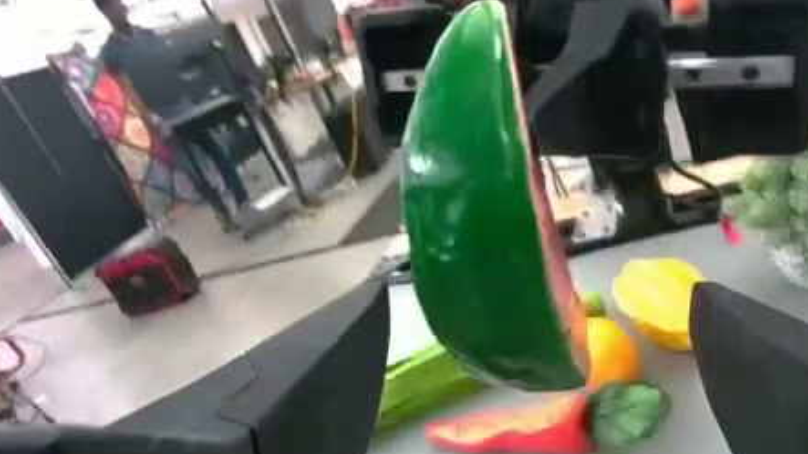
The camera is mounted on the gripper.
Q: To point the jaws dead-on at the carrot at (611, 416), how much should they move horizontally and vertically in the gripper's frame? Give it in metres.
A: It's 0.075 metres right and 0.227 metres down.
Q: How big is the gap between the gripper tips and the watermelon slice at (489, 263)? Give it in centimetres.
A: Distance is 1.3 centimetres.
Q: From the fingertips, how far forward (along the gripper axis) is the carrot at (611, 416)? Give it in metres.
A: 0.241 metres.
